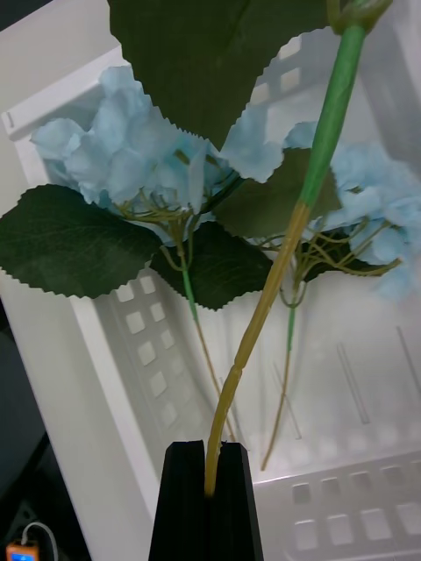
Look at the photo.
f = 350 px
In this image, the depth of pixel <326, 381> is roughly 11.8 inches.
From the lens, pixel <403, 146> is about 10.1 inches away.
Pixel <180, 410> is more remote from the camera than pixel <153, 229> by 1.8 inches.
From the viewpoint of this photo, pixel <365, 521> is 9.7 inches away.
